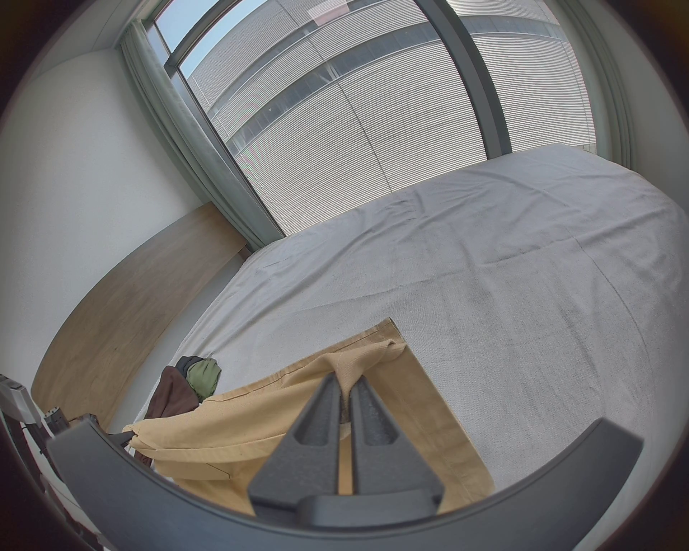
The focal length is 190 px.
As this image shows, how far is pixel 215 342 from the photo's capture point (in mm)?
514

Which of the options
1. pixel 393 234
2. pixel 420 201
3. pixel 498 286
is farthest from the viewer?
pixel 420 201

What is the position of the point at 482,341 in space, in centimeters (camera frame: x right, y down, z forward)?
(16.9, 7.9, 18.7)

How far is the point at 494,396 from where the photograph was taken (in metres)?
0.136

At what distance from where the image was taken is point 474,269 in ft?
0.891

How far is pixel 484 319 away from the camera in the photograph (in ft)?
0.672

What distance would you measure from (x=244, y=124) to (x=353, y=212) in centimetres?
88.6

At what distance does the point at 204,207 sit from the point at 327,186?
2.673 ft

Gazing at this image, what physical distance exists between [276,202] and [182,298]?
2.575 ft

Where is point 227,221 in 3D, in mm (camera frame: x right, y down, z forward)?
(-791, -372, 1112)

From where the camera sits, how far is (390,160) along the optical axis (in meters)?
0.843

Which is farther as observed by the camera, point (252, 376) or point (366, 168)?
point (366, 168)

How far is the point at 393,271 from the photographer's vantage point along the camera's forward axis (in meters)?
0.376

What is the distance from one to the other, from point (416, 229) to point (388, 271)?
163 mm

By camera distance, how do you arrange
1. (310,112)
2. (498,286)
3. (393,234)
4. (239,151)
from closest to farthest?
(498,286) → (393,234) → (310,112) → (239,151)

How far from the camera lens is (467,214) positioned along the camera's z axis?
0.396 meters

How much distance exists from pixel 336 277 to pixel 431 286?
234 mm

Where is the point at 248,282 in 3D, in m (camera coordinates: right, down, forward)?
(-0.439, 0.030, 0.794)

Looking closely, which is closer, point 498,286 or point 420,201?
point 498,286

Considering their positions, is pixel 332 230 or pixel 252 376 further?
pixel 332 230

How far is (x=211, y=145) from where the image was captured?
31.46 inches

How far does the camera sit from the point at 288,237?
108.3cm

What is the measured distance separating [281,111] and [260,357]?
116.3cm
